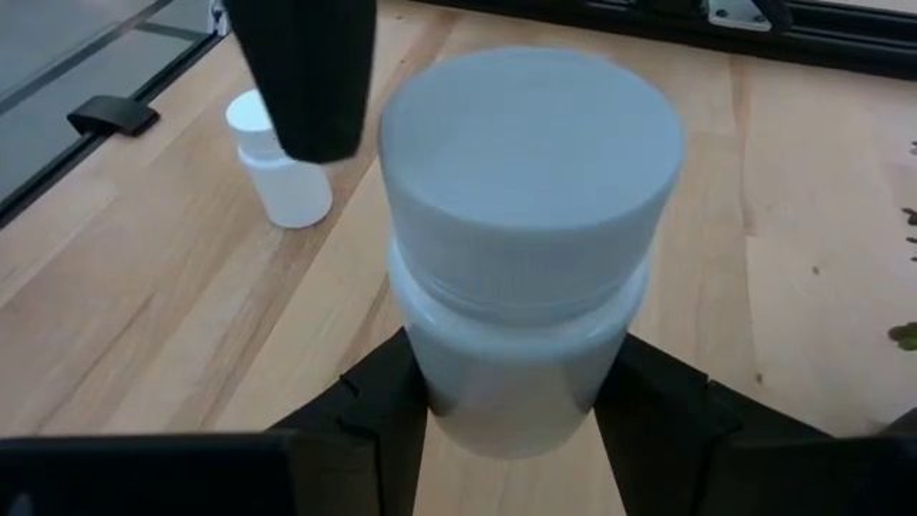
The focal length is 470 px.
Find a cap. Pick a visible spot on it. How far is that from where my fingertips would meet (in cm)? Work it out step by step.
Where the fingertips would meet: at (506, 340), depth: about 10.9 cm
Cap: at (247, 112), depth: about 22.4 cm
Forward = object depth - fingertip depth = 22.4 - 10.9 = 11.5 cm
Right of the fingertips: about -11.4 cm
Down from the fingertips: about -9.0 cm
Total distance = sqrt(forward^2 + right^2 + down^2) = sqrt(11.5^2 + (-11.4)^2 + (-9.0)^2) = 18.5 cm
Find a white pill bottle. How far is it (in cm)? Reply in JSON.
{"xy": [533, 142], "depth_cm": 5.5}
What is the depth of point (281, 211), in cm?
26.1
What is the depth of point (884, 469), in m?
0.037
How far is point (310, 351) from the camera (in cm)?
22.8
